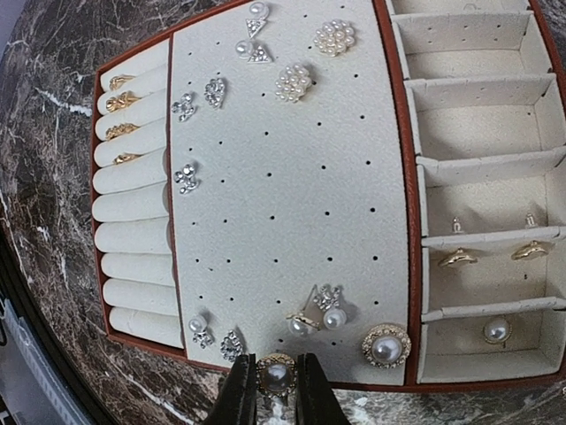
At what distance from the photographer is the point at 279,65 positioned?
9.8 cm

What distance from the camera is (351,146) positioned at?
9.0 cm

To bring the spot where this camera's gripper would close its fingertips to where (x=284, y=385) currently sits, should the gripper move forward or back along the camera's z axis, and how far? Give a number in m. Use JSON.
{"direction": "back", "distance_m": 0.021}

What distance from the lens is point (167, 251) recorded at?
4.78 inches

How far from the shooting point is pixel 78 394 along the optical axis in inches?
8.34

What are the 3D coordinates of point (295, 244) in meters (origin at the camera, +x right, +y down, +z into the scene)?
(0.007, 0.010, 0.098)

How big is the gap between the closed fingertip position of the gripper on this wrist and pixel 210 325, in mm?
32

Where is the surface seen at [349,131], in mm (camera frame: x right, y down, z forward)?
(23, -25, 90)

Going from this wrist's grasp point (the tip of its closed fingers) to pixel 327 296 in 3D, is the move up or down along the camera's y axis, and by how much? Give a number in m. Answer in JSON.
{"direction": "up", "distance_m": 0.026}

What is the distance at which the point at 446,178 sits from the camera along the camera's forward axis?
0.285 ft

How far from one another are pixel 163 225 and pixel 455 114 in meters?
0.123

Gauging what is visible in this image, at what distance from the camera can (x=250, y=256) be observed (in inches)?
4.11

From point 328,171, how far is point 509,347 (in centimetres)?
9.9

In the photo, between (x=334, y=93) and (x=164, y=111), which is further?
(x=164, y=111)

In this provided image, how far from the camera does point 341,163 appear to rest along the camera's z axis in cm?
9.1

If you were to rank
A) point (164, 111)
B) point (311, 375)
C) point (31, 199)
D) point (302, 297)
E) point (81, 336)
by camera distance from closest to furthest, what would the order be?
point (311, 375) < point (302, 297) < point (164, 111) < point (81, 336) < point (31, 199)

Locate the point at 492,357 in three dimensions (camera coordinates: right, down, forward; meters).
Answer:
(0.081, 0.053, 0.083)

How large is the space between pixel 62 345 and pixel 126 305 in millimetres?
162

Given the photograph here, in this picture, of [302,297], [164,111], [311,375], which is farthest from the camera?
[164,111]

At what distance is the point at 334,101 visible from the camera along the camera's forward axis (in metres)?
0.091

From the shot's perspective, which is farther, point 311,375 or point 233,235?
point 233,235

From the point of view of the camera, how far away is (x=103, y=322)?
0.180 meters

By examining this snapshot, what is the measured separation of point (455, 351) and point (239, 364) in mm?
80

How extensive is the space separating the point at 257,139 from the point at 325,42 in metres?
0.041

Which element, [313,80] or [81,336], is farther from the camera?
[81,336]

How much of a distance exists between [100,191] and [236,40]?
0.102 meters

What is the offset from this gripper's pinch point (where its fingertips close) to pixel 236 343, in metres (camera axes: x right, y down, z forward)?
(-0.014, -0.004, 0.011)
